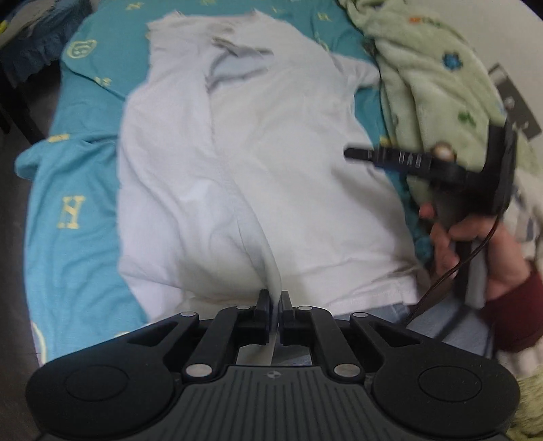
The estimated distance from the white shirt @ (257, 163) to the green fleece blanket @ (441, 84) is 38.3 cm.
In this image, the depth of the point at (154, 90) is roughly 29.3 cm.
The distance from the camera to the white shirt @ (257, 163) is 31.4 cm.
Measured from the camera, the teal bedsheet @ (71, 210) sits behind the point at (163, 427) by 21.0 cm.
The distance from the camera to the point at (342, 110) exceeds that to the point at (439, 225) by 14.1 cm.
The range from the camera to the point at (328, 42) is 51.4 cm.
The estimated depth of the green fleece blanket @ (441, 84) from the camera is 33.3 cm.
